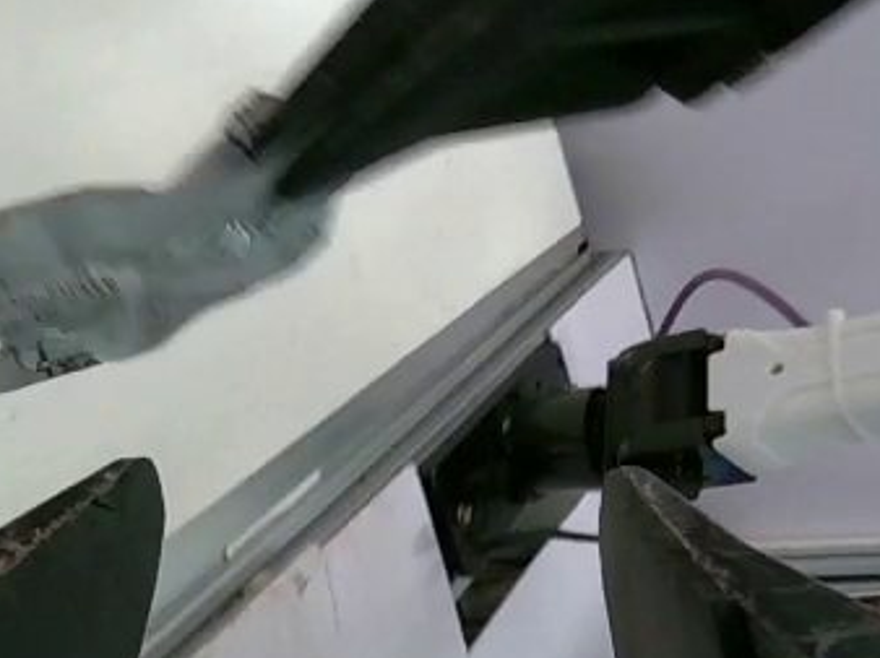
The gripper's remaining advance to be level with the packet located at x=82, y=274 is 35 millimeters.
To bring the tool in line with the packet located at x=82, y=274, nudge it left.
